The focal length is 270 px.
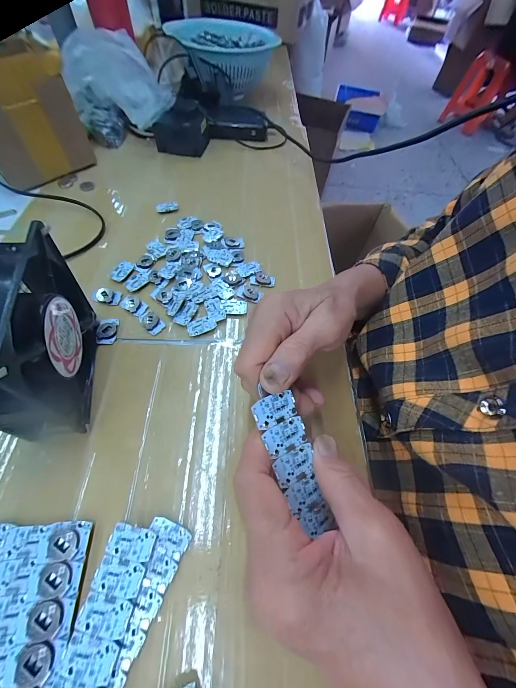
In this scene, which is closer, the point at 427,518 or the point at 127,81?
the point at 427,518

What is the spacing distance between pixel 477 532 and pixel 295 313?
17.3 centimetres

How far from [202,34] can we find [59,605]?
33.39 inches

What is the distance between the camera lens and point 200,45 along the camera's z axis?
508 millimetres

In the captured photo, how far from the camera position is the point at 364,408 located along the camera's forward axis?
0.883 ft

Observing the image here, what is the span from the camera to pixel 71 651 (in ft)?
0.500

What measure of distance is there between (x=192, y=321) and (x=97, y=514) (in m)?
0.178

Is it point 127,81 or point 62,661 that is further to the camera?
point 127,81

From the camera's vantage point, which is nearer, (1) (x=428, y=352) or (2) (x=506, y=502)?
(2) (x=506, y=502)

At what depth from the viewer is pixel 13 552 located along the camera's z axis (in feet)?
0.584

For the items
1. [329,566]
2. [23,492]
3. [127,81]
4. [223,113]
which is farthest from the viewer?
[223,113]

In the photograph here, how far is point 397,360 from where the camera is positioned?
23.2cm

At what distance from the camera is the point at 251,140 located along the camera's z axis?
491mm

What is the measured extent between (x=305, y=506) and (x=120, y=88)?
58.9 cm

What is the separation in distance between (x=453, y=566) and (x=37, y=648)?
0.826 ft

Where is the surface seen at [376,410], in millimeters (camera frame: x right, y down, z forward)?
(115, 65, 259)

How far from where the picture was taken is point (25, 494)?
0.660 ft

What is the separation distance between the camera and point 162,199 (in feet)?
1.717

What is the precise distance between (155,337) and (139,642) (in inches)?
8.70

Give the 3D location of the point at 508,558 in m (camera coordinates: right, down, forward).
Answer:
(0.141, 0.120, 0.150)

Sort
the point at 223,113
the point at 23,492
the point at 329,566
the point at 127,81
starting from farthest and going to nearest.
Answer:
the point at 223,113 > the point at 127,81 > the point at 23,492 > the point at 329,566

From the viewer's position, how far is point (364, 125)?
2.103 metres

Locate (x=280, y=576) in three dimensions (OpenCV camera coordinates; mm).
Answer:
(9, 92, 105)
